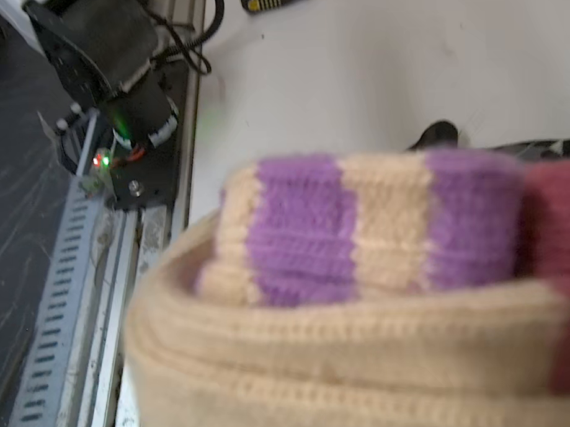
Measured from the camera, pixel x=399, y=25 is 50.0 cm away.
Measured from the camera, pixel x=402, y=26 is 49.9 cm away.
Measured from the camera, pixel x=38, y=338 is 39.0 cm away.
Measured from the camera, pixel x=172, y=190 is 43.5 cm away.
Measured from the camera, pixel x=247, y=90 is 50.1 cm away.
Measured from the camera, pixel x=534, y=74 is 41.3 cm away.
